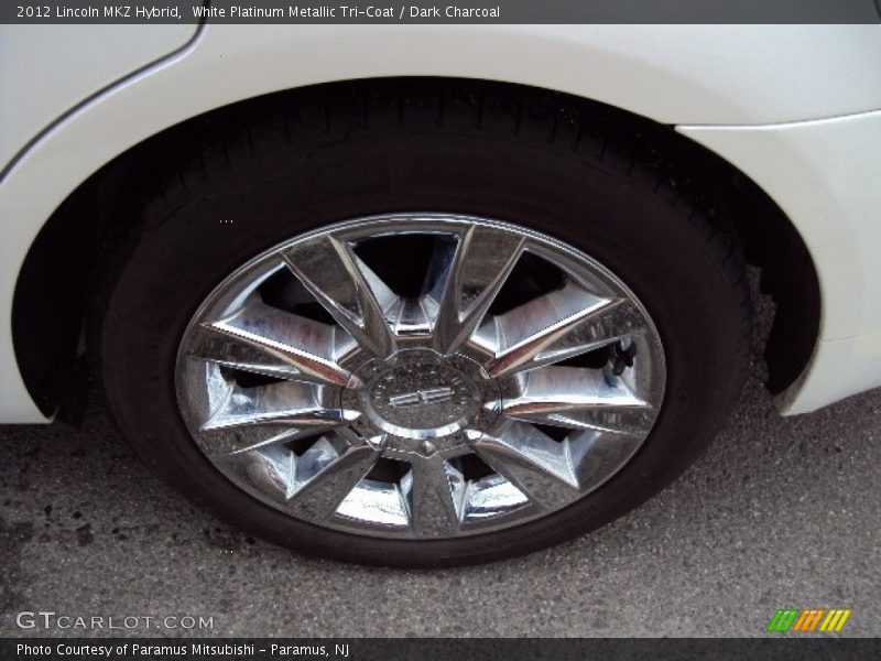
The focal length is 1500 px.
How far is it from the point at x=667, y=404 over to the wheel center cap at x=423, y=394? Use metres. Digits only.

0.25

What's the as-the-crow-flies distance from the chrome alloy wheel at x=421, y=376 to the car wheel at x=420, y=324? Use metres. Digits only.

0.07

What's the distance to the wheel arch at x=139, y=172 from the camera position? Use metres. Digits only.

1.41

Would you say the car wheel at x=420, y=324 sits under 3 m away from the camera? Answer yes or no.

Yes

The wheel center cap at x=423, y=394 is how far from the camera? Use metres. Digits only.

1.53

